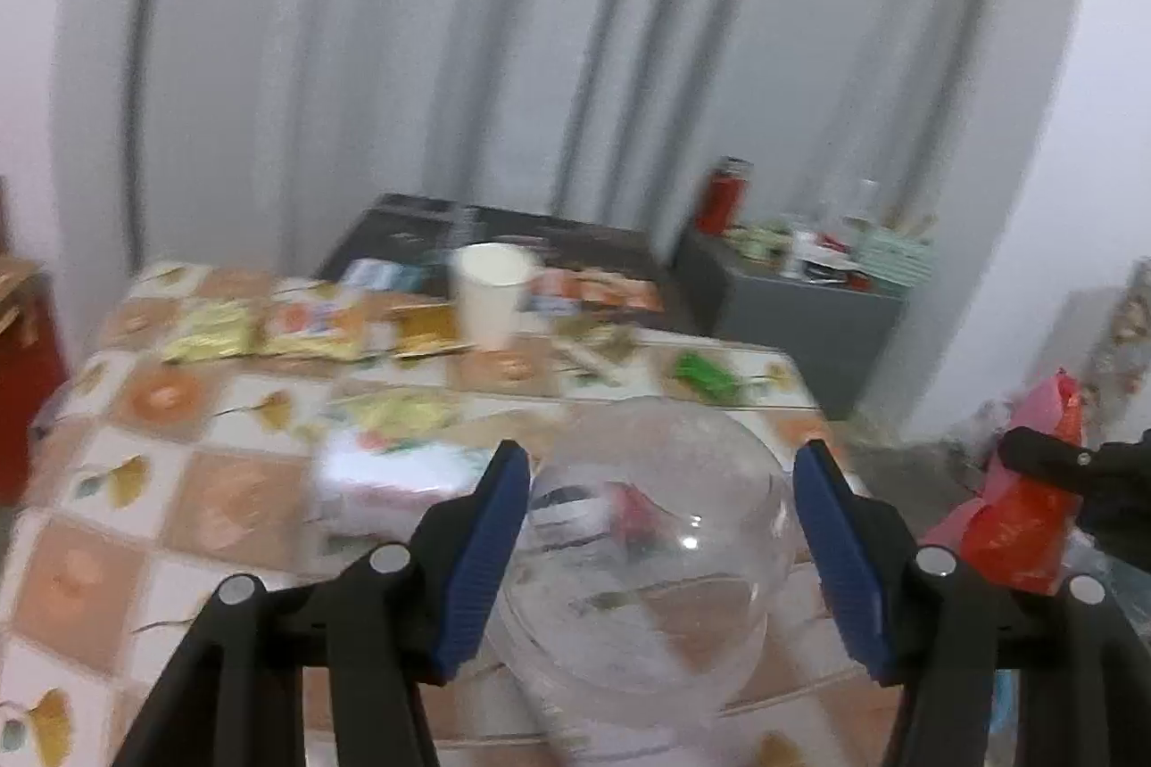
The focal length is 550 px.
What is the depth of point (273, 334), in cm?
39.5
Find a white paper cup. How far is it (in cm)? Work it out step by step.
Location: (492, 277)
Opposite edges: (467, 339), (504, 243)
Apparent size = √((504 − 467)² + (339 − 243)²) = 103 px
Real size ≈ 9.6 cm
Distance = focal length × real size ÷ apparent size = 550 × 9.6 ÷ 103 = 51.3 cm
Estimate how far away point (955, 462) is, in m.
1.427
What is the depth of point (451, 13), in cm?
87.5
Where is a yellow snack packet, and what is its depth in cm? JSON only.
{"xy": [215, 329], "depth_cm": 36.6}
